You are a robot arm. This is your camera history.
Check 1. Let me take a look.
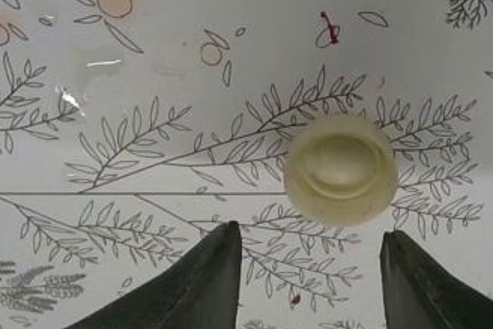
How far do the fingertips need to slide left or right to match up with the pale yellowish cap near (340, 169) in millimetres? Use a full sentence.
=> Relative to the jaws, the side-to-side position of the pale yellowish cap near (340, 169) is 8 millimetres right.
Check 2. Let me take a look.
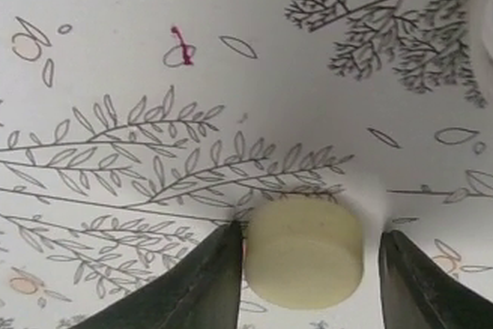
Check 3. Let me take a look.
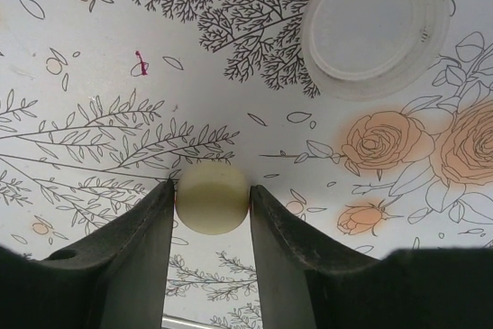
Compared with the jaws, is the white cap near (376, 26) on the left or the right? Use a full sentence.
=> With the gripper as reference, the white cap near (376, 26) sits to the right.
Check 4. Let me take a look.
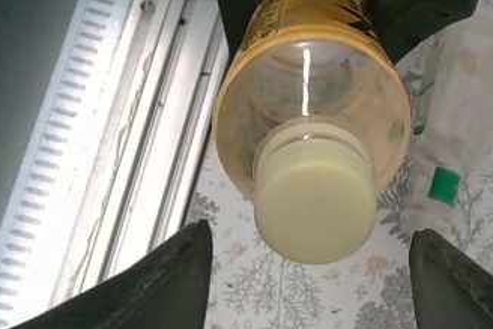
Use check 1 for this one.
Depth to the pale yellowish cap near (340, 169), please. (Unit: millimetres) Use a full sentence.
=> The pale yellowish cap near (340, 169) lies at roughly 165 millimetres from the camera.
